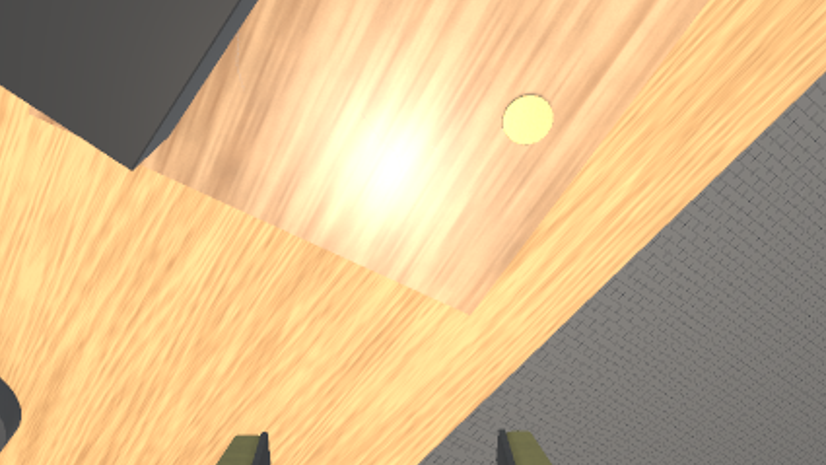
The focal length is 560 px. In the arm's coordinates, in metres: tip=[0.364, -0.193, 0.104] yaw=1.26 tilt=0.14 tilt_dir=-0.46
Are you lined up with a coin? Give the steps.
Coin: pixel (527, 119)
Where the gripper would land: (390, 159)
Gap right in the image ≈ 0.070 m
Gap up in the image ≈ 0.022 m
Image right, in the arm's axes = (cos(yaw), sin(yaw)) = (cos(1.26), sin(1.26)) = (0.306, 0.952)
Image up, in the arm's axes = (-sin(yaw), cos(yaw)) = (-0.952, 0.306)
Move = gap right × image right + gap up × image up = 0.070 × (0.306, 0.952) + 0.022 × (-0.952, 0.306) = (0.000, 0.073) m
Target = tip + move = (0.364, -0.193) + (0.000, 0.073) = (0.364, -0.120) m
Distance to move = √(0.000² + 0.073²) = 0.073 m
Lined up (within 0.02 m)? 0.073 ≥ 0.02, so no
